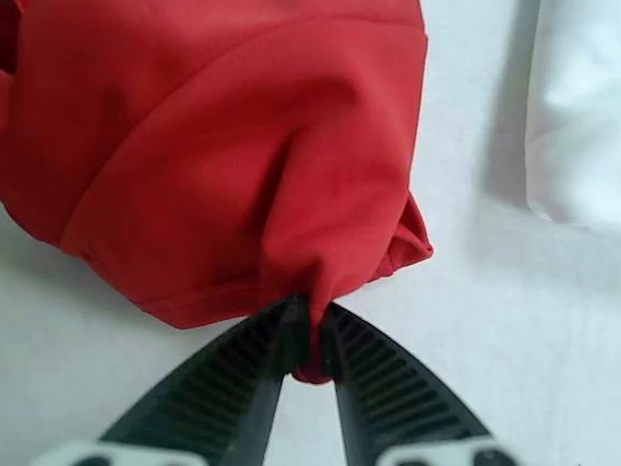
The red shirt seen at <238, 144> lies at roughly 0.13 metres from the camera.
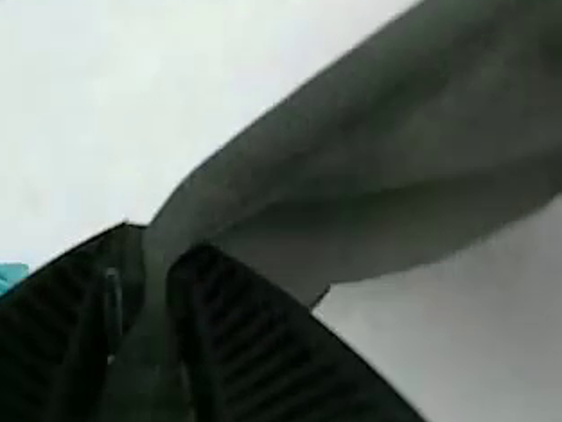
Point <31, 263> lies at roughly 0.48 metres from the camera.
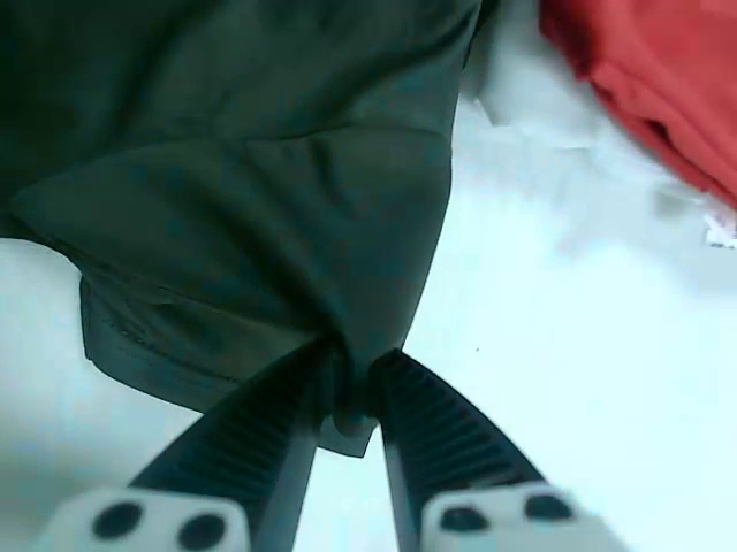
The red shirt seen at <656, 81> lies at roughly 0.15 metres from the camera.
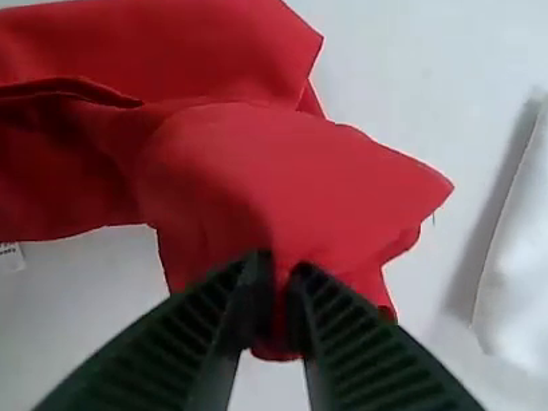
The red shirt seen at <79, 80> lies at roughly 0.28 metres from the camera.
